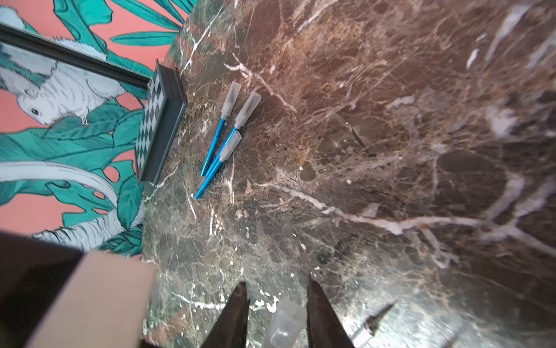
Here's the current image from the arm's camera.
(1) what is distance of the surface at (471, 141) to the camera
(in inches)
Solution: 4 inches.
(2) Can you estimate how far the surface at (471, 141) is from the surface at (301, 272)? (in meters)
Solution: 0.14 meters.
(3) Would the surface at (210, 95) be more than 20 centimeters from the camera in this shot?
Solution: Yes.
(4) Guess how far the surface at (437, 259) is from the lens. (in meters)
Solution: 0.11 meters.
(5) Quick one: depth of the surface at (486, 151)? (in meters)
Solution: 0.10 meters.
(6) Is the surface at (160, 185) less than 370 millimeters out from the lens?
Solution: No.
